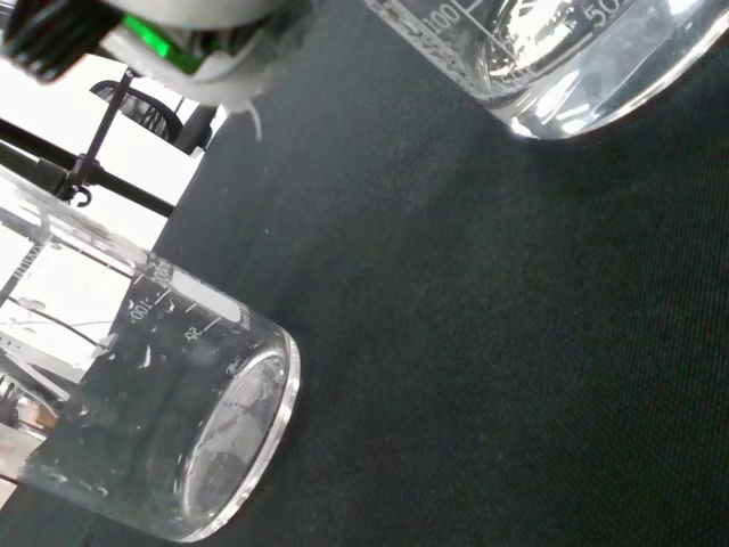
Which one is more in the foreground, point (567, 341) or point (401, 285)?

Point (567, 341)

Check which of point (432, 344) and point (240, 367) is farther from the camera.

Point (240, 367)

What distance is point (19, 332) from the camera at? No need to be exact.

150 mm

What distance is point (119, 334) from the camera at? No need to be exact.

162 mm

